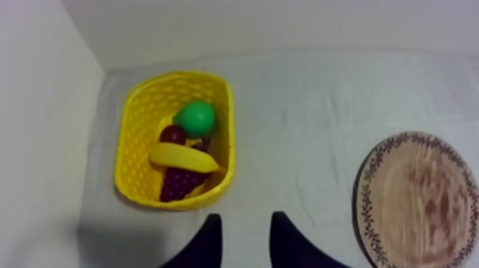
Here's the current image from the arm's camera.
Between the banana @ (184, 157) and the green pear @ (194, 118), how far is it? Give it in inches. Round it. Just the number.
3
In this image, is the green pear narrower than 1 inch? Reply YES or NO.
NO
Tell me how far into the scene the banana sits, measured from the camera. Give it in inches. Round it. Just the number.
18
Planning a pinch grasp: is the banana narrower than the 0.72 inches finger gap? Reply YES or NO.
NO
